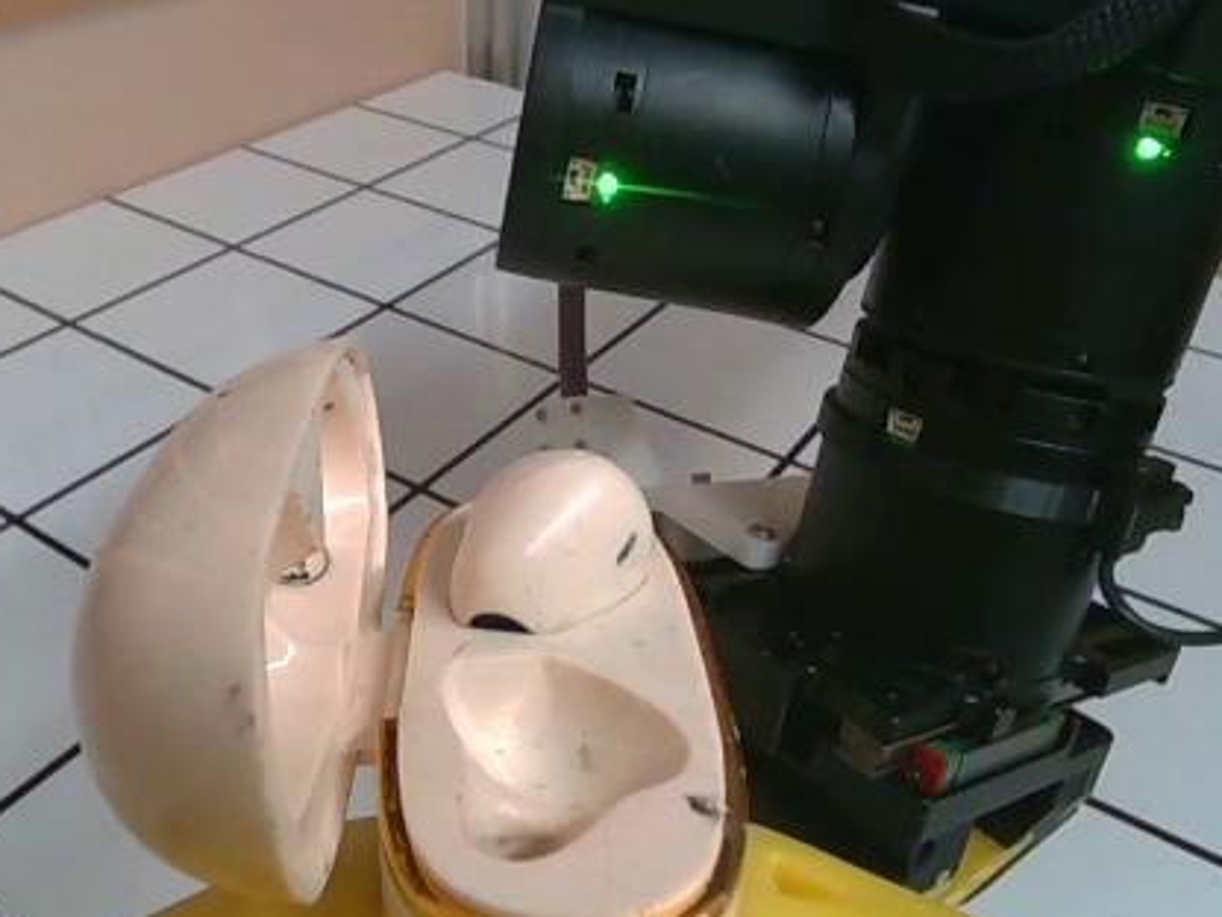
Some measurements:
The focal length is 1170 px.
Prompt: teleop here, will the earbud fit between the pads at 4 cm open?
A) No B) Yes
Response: B

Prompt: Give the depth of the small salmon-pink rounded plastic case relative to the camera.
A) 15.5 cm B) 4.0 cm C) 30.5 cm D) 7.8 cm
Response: D

